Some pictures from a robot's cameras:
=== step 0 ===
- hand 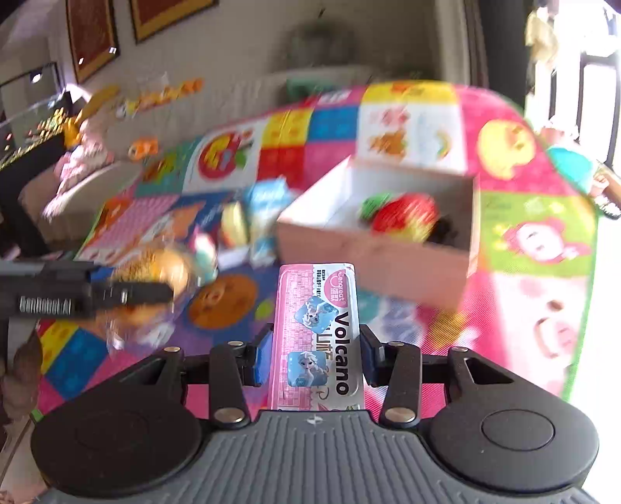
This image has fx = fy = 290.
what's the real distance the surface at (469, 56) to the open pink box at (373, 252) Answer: 803 mm or so.
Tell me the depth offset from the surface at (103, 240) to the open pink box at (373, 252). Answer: Depth difference is -284 mm.
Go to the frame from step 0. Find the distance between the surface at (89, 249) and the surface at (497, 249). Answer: The distance is about 791 mm.
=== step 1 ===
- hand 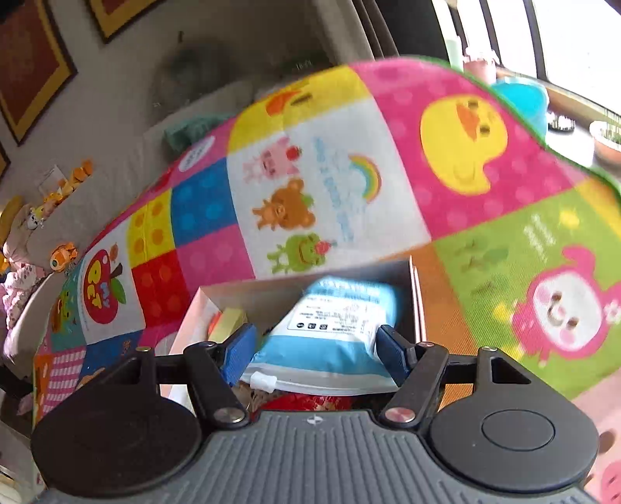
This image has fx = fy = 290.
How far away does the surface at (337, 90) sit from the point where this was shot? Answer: 322 mm, roughly.
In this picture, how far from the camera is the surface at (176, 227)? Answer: Roughly 351 mm.
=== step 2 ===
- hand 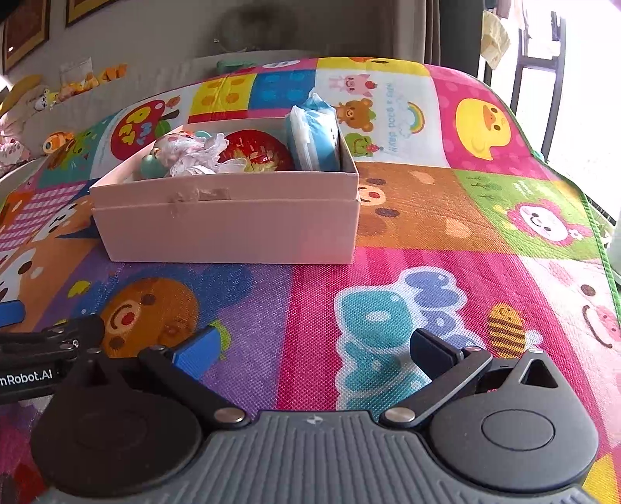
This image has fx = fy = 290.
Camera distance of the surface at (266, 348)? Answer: Approximately 149 mm.
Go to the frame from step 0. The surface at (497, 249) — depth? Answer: Close to 313 mm.
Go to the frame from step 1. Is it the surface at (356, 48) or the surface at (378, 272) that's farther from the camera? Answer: My answer is the surface at (356, 48).
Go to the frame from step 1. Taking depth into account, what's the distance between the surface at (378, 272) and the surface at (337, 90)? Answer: approx 254 mm
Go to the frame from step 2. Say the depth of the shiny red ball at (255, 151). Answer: The shiny red ball at (255, 151) sits about 213 mm away.
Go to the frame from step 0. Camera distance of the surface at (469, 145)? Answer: Its depth is about 435 mm.
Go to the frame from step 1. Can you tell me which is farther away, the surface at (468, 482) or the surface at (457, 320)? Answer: I think the surface at (457, 320).
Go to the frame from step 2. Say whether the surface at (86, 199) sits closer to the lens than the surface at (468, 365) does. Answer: no
